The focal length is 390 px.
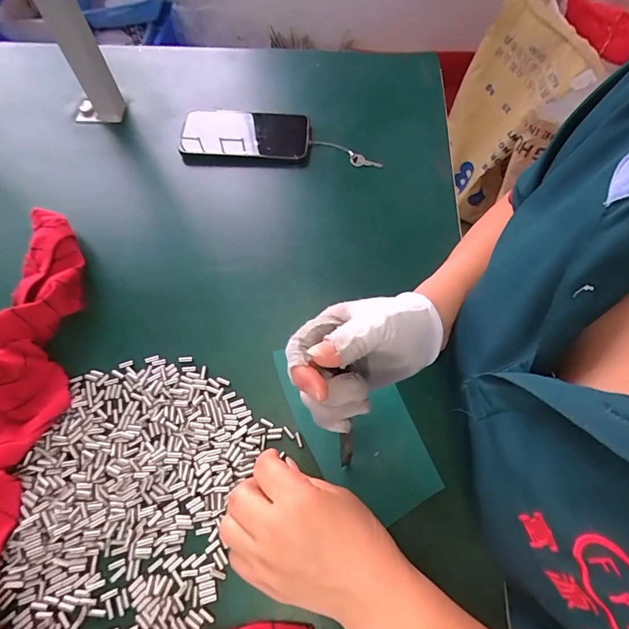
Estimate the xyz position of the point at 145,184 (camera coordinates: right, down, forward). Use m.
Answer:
(-0.215, -0.165, 0.492)

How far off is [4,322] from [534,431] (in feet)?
1.408

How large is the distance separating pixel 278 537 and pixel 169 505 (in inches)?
4.89

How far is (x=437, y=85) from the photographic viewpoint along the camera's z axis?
1.775 ft

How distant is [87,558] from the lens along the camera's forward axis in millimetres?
312

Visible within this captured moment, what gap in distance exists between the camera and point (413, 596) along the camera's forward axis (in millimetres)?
238

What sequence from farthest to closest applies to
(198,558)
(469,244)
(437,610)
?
(469,244), (198,558), (437,610)

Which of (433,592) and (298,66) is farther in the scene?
(298,66)

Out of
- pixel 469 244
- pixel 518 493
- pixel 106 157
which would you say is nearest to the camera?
pixel 518 493

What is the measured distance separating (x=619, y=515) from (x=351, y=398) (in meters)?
0.153

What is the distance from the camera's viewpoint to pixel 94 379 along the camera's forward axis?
372mm

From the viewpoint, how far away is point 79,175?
19.96 inches

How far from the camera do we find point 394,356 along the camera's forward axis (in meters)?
0.293

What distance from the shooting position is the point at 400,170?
501mm

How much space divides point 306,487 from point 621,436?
7.31 inches

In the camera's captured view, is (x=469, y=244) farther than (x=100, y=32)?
No

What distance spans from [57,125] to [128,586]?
528mm

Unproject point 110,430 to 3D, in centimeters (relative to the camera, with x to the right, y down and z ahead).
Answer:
(-18.7, 10.6, 35.4)

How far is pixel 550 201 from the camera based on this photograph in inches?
10.31

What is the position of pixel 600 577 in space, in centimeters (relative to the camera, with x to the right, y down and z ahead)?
(12.6, 11.6, 17.0)

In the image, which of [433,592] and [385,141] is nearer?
[433,592]

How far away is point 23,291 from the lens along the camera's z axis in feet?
1.265

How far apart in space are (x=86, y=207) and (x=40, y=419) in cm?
28.5
